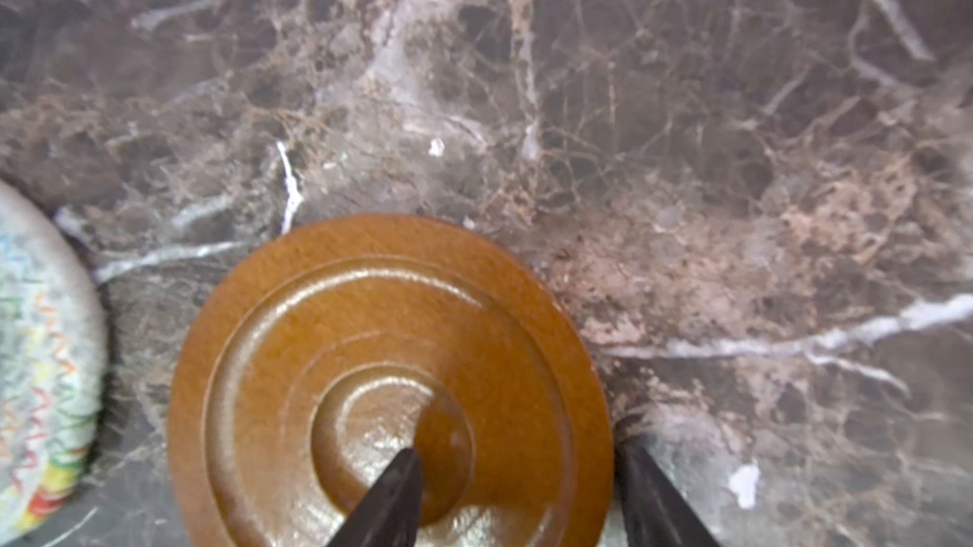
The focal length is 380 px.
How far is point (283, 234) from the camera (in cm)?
8.9
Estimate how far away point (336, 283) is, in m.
0.090
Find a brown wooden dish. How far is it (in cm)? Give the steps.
Location: (379, 337)
Opposite edges: (171, 401), (604, 401)
Span in pixels = 604 - 171 = 433 px
Physical span ≈ 10.5 cm
Depth = focal length * physical span / span in pixels = 380 * 10.5 / 433 = 9.2 cm
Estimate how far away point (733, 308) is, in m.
0.095
